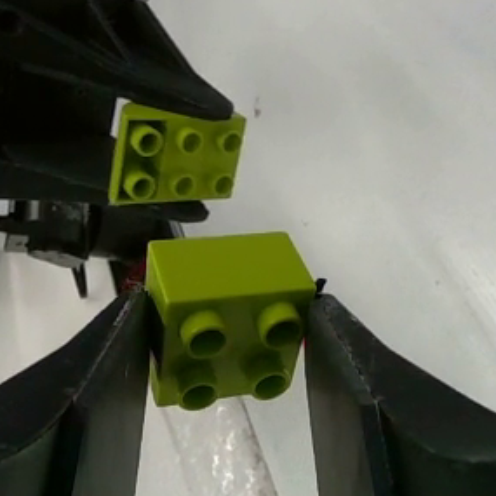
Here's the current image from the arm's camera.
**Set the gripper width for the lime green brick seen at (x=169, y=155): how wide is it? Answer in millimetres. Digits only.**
30

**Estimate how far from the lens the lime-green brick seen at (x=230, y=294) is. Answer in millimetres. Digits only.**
130

